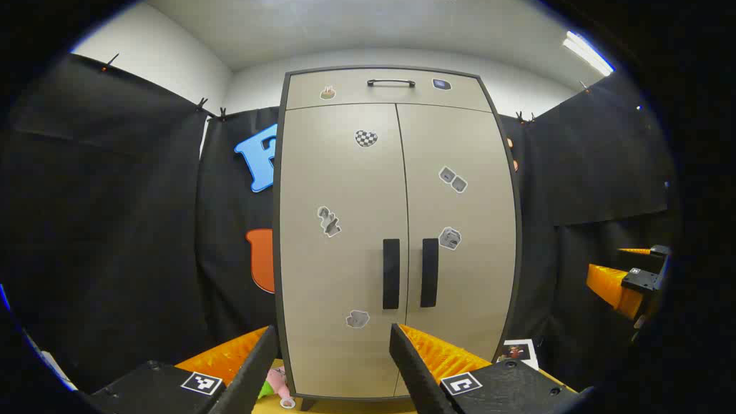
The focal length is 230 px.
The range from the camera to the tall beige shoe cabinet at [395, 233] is 16.7 inches.
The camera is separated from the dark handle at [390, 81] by 18.9 inches.
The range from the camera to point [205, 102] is 37.6 inches.
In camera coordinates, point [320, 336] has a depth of 15.7 inches.
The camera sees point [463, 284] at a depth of 15.1 inches.
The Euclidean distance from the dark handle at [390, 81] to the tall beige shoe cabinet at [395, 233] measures 16.1 inches.
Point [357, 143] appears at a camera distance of 18.5 inches.
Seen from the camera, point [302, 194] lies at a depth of 17.7 inches.
